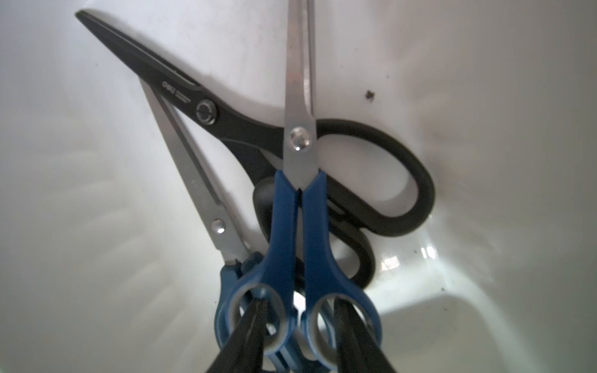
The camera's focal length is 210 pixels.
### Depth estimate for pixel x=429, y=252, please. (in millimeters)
104

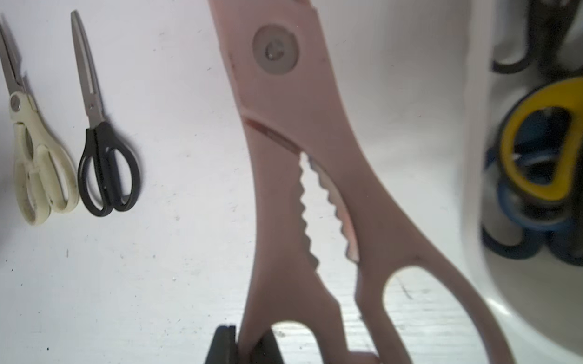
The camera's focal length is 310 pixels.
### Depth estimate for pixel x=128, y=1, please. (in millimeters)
223

